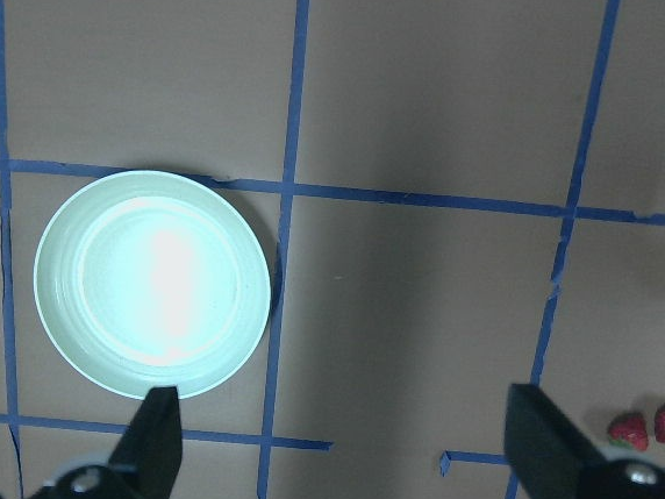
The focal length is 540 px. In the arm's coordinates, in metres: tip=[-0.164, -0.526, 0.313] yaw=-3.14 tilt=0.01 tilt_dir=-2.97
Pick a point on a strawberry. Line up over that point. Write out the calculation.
Strawberry: pixel (627, 429)
Spot straight below the gripper: (321, 241)
Gap right in the image ≈ 0.275 m
Gap up in the image ≈ -0.175 m
Image right, in the arm's axes = (cos(yaw), sin(yaw)) = (cos(-3.14), sin(-3.14)) = (-1.000, -0.002)
Image up, in the arm's axes = (-sin(yaw), cos(yaw)) = (0.002, -1.000)
Move = gap right × image right + gap up × image up = 0.275 × (-1.000, -0.002) + (-0.175) × (0.002, -1.000) = (-0.275, 0.174) m
Target = tip + move = (-0.164, -0.526) + (-0.275, 0.174) = (-0.439, -0.352) m
Distance to move = √((-0.275)² + 0.174²) = 0.325 m
Lined up to begin with (within 0.02 m)? 0.325 ≥ 0.02, so no
